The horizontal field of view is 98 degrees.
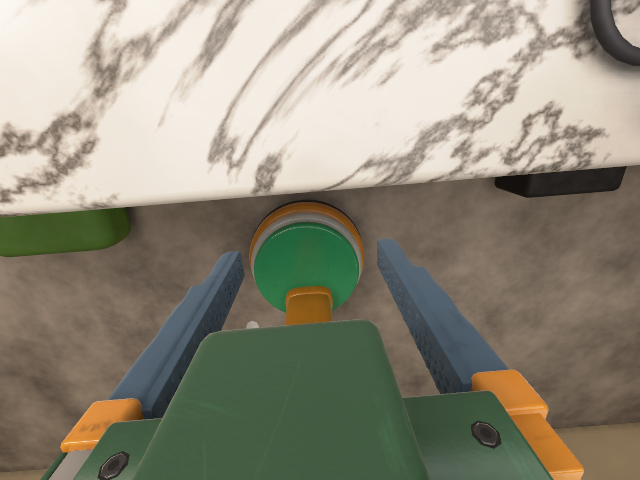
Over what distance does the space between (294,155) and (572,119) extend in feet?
0.730

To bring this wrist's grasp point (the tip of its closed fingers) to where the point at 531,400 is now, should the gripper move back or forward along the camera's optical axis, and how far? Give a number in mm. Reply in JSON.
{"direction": "back", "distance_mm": 104}

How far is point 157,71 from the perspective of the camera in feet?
0.660

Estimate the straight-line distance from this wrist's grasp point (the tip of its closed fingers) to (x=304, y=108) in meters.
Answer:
0.120

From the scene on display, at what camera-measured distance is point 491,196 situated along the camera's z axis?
1.045 metres

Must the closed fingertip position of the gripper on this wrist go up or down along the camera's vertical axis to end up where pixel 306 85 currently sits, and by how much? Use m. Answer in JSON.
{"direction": "up", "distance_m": 0.125}

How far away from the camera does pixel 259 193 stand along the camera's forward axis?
240 mm

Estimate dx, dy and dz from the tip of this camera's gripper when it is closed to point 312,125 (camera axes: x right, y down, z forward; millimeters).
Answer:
(0, -100, 49)

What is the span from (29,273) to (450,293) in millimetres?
1729

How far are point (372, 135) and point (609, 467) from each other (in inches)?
85.78

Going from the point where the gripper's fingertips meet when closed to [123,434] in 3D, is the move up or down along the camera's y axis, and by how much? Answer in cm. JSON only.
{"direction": "down", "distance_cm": 2.8}

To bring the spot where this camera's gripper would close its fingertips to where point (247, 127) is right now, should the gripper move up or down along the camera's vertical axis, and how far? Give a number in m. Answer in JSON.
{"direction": "up", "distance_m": 0.098}

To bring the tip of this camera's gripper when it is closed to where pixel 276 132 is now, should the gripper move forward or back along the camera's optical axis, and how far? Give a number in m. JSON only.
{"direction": "forward", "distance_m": 0.051}

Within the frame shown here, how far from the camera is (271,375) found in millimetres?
39

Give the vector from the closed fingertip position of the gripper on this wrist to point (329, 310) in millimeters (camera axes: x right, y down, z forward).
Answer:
(35, 202, 674)

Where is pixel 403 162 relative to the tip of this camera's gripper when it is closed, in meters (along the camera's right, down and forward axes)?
(0.075, -0.075, 0.062)

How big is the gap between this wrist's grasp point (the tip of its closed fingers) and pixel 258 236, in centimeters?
82.1

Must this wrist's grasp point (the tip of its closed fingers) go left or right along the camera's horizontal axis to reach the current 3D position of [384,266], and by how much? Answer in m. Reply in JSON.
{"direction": "right", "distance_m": 0.040}

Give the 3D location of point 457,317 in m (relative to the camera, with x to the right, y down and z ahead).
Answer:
(0.047, 0.026, 0.095)

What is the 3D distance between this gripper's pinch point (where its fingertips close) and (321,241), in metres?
0.711
